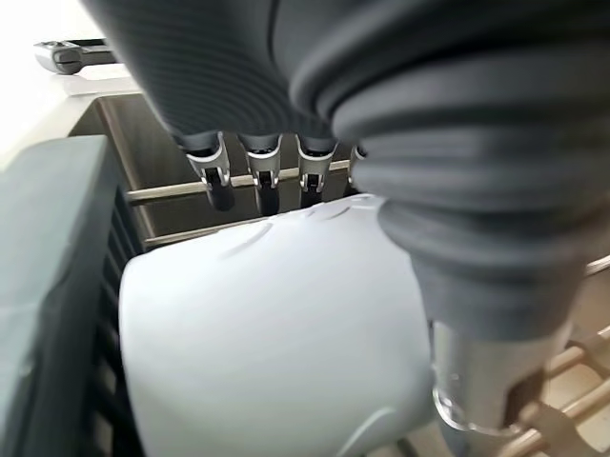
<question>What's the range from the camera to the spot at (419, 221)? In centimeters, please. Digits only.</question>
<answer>6.4</answer>
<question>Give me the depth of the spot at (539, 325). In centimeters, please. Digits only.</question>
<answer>6.1</answer>
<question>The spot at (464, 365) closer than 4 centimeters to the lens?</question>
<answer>no</answer>
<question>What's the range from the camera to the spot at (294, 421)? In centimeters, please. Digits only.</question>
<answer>7.7</answer>
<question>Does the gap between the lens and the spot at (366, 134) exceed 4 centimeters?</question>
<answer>yes</answer>
